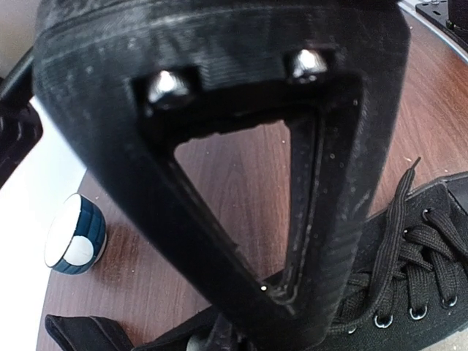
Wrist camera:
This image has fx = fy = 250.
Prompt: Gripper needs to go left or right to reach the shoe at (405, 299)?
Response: Aligning the TCP with the shoe at (405, 299) requires a shift to the right.

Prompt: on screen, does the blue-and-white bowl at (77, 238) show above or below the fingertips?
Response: The blue-and-white bowl at (77, 238) appears above the fingertips in the photo.

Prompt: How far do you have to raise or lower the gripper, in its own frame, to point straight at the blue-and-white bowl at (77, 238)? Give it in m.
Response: The up/down move of the end effector in its own frame that lines it up with the blue-and-white bowl at (77, 238) is 0.074 meters down.

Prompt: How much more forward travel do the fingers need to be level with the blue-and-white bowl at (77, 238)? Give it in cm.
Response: Counting only the direction the gripper points, the blue-and-white bowl at (77, 238) is ahead of the jaw tips by 13.0 centimeters.

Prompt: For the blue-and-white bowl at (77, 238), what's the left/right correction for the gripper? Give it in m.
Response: The arm's lateral step to align the jaws with the blue-and-white bowl at (77, 238) is 0.196 meters left.

